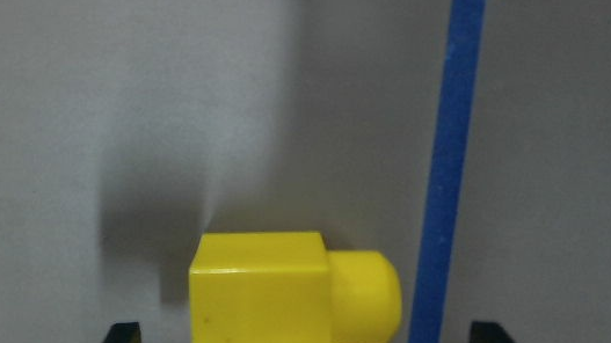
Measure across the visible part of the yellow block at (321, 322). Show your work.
Physical span ≈ 5.8 cm
Endpoints: (191, 322), (400, 322)
Span in the image = 400 - 191 = 209 px
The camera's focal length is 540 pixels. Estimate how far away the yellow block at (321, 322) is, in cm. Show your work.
Depth = focal length × physical span / span in the image = 540 × 5.8 / 209 = 15.0 cm
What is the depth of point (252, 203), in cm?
16.8
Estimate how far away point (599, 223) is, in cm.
16.8
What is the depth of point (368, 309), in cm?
14.6
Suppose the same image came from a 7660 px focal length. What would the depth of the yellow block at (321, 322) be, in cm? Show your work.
Depth = focal length × physical span / span in the image = 7660 × 5.8 / 209 = 212.6 cm
